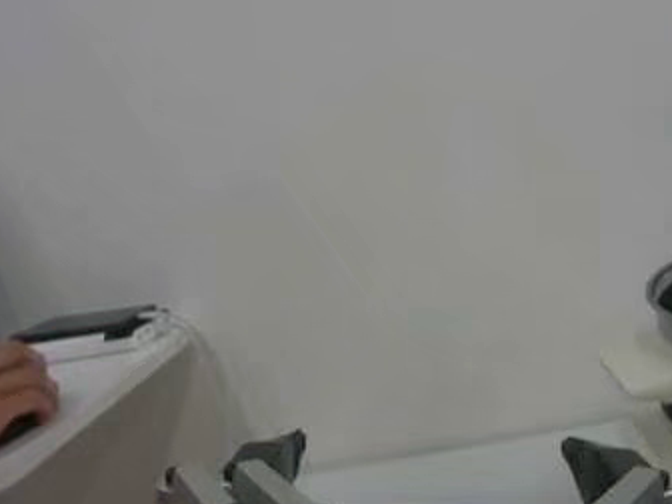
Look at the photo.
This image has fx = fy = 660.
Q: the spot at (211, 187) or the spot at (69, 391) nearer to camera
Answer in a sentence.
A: Depth-wise, of the spot at (211, 187) and the spot at (69, 391), the nearer is the spot at (69, 391).
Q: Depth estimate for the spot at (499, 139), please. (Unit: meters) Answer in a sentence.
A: In this image, the depth of the spot at (499, 139) is roughly 0.668 meters.
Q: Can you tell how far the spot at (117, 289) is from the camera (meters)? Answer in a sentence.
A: By my estimate, the spot at (117, 289) is 0.792 meters from the camera.
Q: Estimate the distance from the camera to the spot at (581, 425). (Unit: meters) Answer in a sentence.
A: Relative to the camera, the spot at (581, 425) sits at a depth of 0.687 meters.
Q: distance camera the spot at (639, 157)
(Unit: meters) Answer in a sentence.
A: Relative to the camera, the spot at (639, 157) sits at a depth of 0.638 meters.
